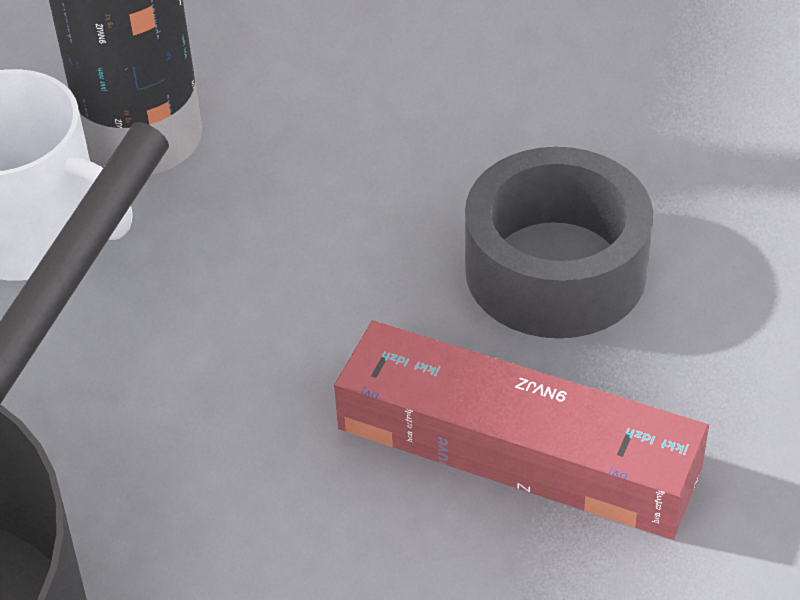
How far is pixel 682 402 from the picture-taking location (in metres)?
0.954

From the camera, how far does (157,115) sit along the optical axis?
1053mm

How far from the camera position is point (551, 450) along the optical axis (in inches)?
34.90

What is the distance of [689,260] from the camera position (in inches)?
40.29

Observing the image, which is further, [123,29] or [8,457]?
[123,29]

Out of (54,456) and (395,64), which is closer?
(54,456)

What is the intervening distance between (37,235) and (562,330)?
30.2 centimetres

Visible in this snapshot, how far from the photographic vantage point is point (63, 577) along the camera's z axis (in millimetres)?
772

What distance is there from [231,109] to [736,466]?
403mm

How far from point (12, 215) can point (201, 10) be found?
262 millimetres

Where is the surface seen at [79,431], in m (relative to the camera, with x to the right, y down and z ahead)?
(-0.173, 0.071, 0.953)

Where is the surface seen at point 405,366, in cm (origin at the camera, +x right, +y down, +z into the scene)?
(0.3, 3.5, 92.6)

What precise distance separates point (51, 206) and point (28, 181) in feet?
0.087

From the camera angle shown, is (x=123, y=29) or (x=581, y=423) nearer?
(x=581, y=423)

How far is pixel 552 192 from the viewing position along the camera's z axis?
1.028 m

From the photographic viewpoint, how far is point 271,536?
0.904 m

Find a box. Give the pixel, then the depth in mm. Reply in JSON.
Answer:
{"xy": [522, 428], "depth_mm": 896}

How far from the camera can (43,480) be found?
82.1cm
